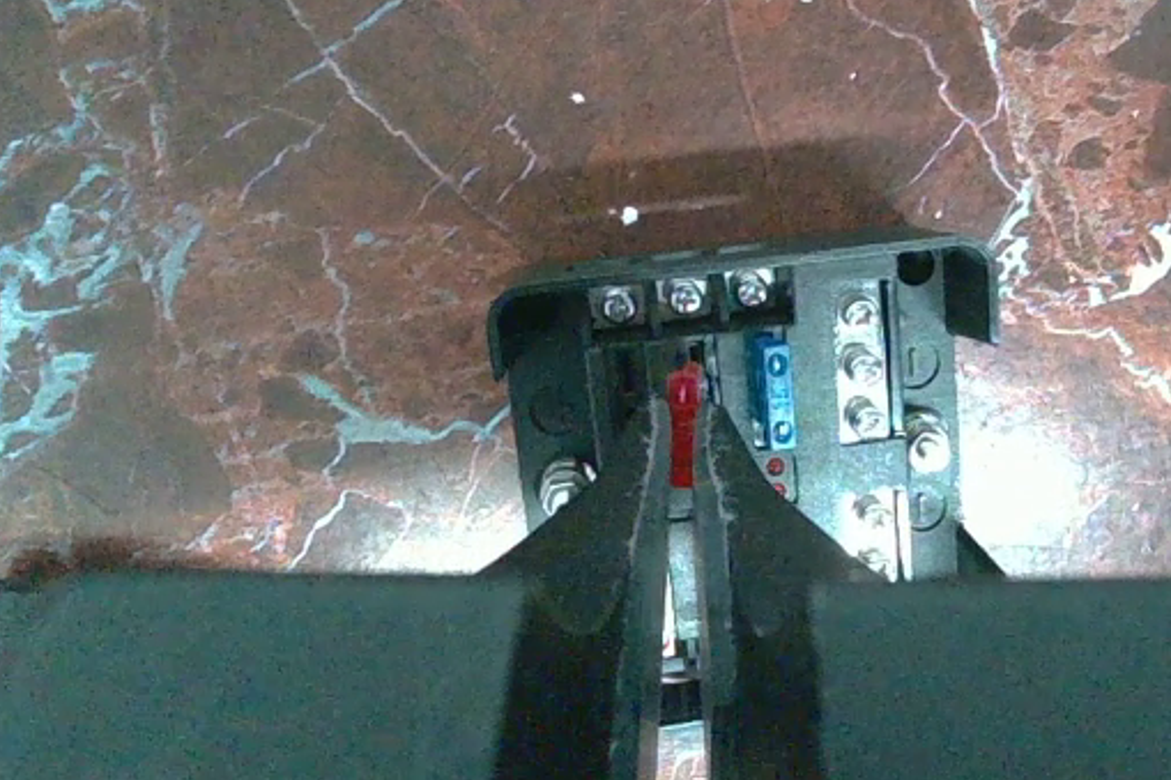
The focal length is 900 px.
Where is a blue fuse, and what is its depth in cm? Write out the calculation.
Pixel: (771, 396)
Edges: (767, 334), (776, 450)
Size in the image = √((776 - 767)² + (450 - 334)²) = 116 px
True size ≈ 2.1 cm
Depth = focal length × true size / size in the image = 900 × 2.1 / 116 = 16.3 cm
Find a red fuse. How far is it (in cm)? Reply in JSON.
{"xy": [686, 385], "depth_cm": 15.3}
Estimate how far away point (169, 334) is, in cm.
17.2
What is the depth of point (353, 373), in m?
0.18
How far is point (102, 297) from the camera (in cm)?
17.0
